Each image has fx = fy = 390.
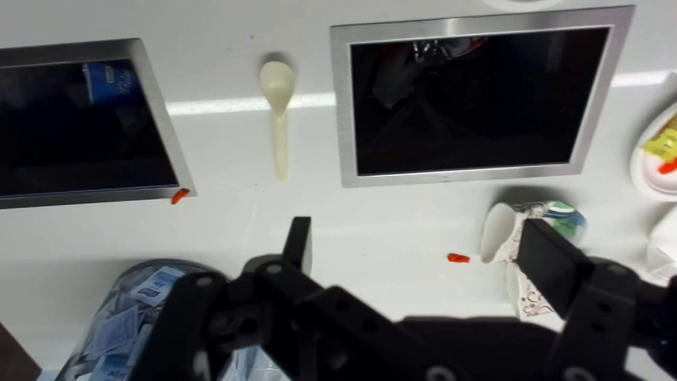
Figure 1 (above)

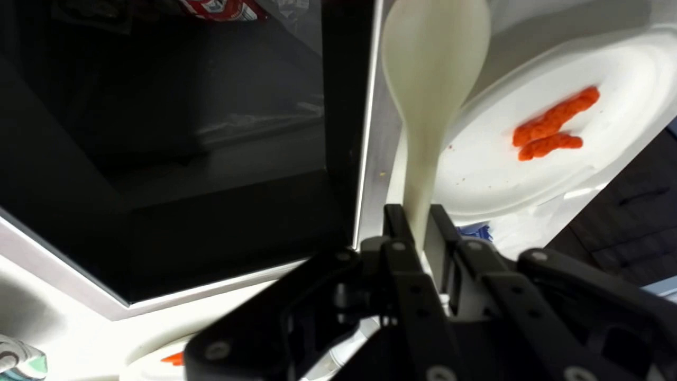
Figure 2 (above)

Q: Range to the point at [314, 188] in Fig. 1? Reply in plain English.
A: The camera is separated from the point at [314, 188] in Fig. 1 by 18.6in.
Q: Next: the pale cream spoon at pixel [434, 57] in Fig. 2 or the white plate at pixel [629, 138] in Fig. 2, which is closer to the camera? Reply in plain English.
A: From the camera's viewpoint, the closer of the pale cream spoon at pixel [434, 57] in Fig. 2 and the white plate at pixel [629, 138] in Fig. 2 is the pale cream spoon.
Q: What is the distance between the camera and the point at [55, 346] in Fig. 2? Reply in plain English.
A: The range from the camera to the point at [55, 346] in Fig. 2 is 10.4in.
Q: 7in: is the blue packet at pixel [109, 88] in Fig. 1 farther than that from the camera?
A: Yes.
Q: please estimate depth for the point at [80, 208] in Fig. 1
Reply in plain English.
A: Measured from the camera, the point at [80, 208] in Fig. 1 is 19.3in away.
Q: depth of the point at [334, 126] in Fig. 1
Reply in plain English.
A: The z-distance from the camera to the point at [334, 126] in Fig. 1 is 16.8in.
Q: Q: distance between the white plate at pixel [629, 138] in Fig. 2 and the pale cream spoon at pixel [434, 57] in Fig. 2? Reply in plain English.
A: As the crow flies, the white plate at pixel [629, 138] in Fig. 2 to the pale cream spoon at pixel [434, 57] in Fig. 2 is 6.3in.
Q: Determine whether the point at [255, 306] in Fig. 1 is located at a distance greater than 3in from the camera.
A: Yes.
